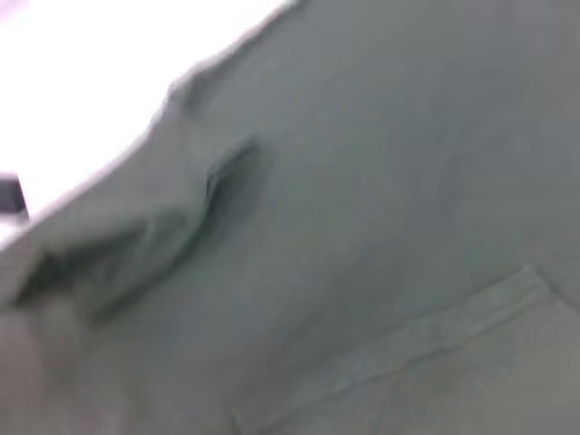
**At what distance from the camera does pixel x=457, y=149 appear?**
About 37.7 cm.

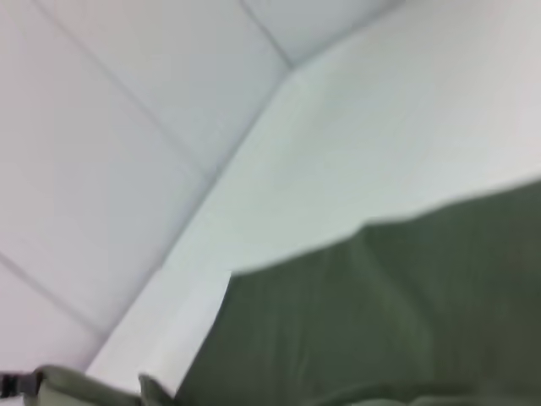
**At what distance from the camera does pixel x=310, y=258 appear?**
About 60.5 cm.

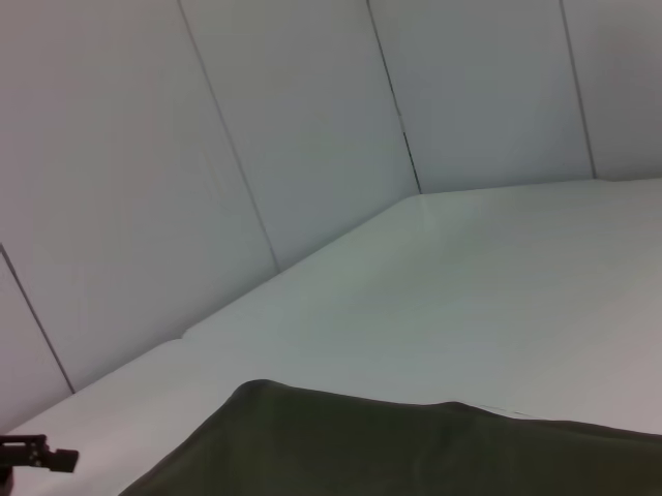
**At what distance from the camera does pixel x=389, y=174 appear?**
About 125.4 cm.

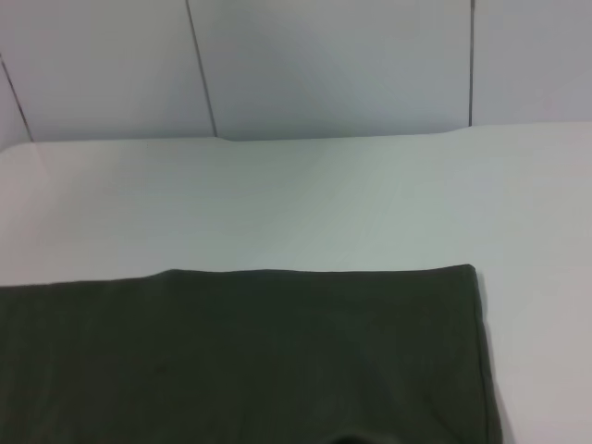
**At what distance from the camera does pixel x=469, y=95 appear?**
About 76.8 cm.

